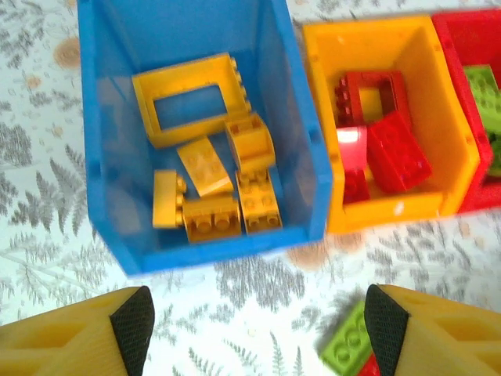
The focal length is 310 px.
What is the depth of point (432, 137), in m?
0.274
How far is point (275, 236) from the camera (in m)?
0.237
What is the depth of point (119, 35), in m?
0.271
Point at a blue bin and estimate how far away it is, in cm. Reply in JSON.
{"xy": [129, 37], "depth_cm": 28.2}
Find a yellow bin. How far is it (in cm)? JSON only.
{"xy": [404, 45], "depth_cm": 29.0}
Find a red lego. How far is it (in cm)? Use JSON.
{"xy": [399, 164], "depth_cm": 26.8}
